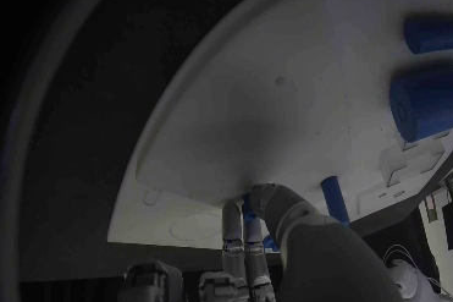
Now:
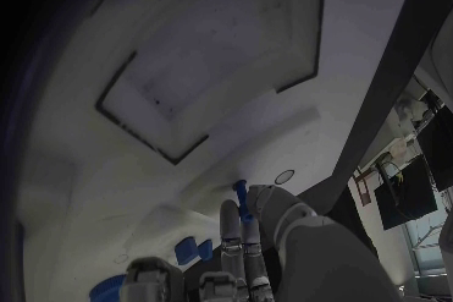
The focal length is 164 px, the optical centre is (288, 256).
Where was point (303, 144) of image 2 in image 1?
[413, 181]
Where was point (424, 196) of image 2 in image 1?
out of view
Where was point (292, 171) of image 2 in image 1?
[402, 192]
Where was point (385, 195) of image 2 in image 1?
[452, 213]
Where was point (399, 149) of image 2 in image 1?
out of view
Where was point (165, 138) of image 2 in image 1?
[393, 181]
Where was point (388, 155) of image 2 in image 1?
out of view
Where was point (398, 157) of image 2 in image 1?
out of view
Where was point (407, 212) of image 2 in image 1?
out of view
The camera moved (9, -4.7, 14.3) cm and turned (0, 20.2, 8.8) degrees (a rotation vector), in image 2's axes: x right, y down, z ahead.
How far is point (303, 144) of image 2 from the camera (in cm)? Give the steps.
In image 1: (413, 181)
Lens distortion: too large to triangulate
Depth: about 12.7 cm
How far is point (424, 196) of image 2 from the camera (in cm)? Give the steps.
In image 1: out of view, so can't triangulate
Depth: about 96.1 cm
